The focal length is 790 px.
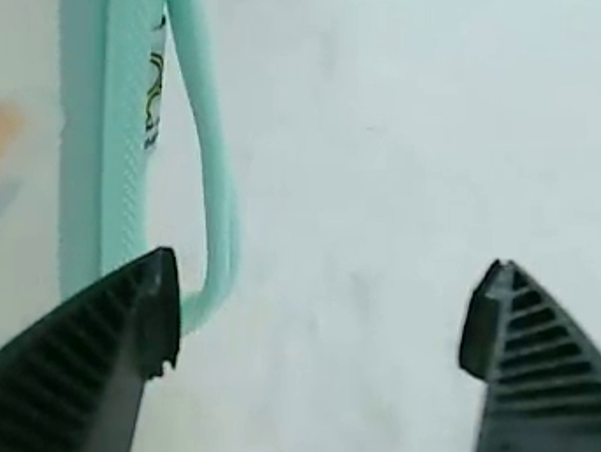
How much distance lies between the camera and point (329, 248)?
0.27m

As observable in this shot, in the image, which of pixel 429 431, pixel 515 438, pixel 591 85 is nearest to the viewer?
pixel 515 438

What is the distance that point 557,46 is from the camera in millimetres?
367

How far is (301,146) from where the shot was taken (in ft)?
0.97

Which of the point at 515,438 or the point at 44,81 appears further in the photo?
the point at 44,81

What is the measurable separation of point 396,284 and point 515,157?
8.4 centimetres

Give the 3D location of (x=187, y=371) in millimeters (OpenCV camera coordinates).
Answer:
(-33, 42, 228)

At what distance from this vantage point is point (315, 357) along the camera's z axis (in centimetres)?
23.7

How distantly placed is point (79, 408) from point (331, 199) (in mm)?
189

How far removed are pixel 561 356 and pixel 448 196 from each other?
0.18m

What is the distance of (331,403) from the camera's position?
0.23m

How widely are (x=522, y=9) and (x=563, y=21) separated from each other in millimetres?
19

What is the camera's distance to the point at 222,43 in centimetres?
33.3

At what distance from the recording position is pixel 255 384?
22.8 cm

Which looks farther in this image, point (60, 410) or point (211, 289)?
point (211, 289)

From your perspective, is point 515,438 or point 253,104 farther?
point 253,104

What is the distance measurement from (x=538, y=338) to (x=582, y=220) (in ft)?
0.64

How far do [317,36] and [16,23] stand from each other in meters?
0.13

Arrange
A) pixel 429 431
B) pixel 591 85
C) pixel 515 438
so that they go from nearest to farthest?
pixel 515 438 < pixel 429 431 < pixel 591 85

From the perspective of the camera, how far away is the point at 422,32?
35.9 cm

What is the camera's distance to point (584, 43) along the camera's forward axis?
1.220 ft

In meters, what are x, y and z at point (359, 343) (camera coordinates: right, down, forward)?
(0.017, 0.035, 0.243)

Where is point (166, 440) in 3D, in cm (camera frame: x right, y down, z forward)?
(-3.6, 5.7, 21.4)
